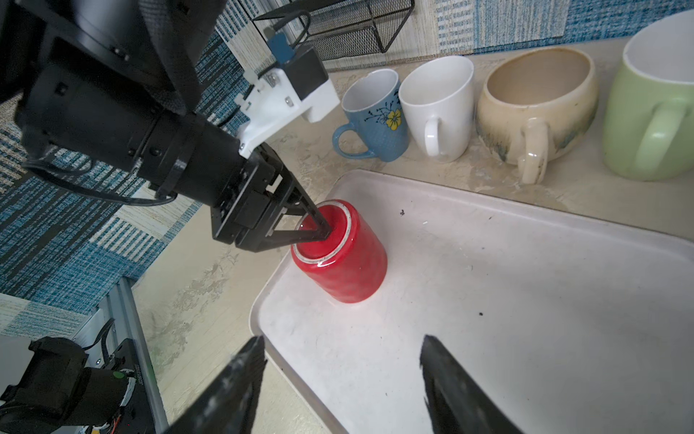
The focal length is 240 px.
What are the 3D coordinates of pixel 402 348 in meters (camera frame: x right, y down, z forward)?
(0.060, 0.124, 0.242)

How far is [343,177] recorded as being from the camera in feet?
1.343

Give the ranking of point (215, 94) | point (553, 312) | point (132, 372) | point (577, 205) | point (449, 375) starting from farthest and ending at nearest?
point (215, 94) > point (132, 372) > point (577, 205) > point (553, 312) > point (449, 375)

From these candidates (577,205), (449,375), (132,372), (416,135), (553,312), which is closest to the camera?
(449,375)

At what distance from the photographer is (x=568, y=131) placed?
224 millimetres

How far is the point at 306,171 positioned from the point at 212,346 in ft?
1.033

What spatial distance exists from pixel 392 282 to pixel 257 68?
2.262 feet

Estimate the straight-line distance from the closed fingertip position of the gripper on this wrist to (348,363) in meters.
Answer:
0.187

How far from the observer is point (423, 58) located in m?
0.524

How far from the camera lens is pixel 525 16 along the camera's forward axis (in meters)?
0.389

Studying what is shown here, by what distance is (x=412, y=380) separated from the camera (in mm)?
224

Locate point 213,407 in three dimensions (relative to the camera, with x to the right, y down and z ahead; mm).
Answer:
(-34, 47, 64)

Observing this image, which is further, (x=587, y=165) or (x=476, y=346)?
(x=587, y=165)

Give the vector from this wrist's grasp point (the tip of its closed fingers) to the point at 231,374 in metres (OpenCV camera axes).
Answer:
(-0.035, -0.004, -0.019)

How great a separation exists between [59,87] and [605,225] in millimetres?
399

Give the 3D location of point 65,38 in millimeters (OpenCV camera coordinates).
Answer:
(-136, -81, 119)

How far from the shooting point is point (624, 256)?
203mm

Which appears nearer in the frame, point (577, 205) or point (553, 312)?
point (553, 312)

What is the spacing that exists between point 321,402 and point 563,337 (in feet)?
0.733

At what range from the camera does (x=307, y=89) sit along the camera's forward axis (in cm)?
20.0

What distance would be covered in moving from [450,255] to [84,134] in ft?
1.023

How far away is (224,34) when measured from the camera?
620 millimetres

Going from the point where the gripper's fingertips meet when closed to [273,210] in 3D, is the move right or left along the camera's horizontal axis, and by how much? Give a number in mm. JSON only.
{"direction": "left", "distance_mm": 56}

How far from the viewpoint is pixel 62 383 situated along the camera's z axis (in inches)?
12.11

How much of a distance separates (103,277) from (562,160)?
0.896 meters

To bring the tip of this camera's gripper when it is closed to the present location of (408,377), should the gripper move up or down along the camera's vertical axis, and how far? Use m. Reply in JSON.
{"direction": "down", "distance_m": 0.090}

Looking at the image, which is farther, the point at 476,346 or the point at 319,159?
the point at 319,159
